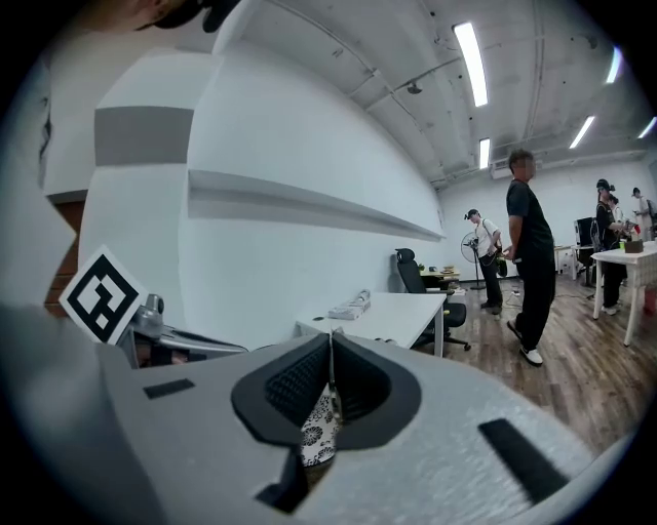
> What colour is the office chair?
Black
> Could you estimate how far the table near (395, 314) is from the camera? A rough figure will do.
Approx. 76 centimetres
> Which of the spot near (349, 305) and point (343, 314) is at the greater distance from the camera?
The spot near (349, 305)
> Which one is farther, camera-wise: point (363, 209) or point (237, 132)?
Point (363, 209)
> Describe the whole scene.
A gripper with dark, textured jaws fills the bottom of a fisheye view, with a black and white square marker to the left. Beyond it is a bright room with white walls, a wood-look floor, white tables, a wheeled chair and a standing fan. Several people are standing on the right, some wearing headgear, under long ceiling lights.
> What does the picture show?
A wide-angle view past a gripper into a white-walled room with tables, an office chair and several people standing.
